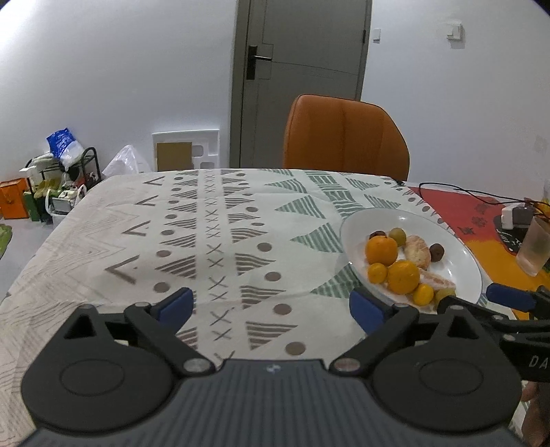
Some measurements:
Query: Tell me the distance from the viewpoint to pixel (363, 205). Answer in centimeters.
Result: 45.4cm
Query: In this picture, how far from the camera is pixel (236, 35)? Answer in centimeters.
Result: 126.2cm
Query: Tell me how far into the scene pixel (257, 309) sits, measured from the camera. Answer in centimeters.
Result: 25.2cm
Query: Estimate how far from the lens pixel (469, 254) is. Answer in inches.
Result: 11.5in
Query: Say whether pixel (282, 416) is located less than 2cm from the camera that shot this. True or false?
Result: false
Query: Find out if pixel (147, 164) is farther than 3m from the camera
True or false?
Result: false
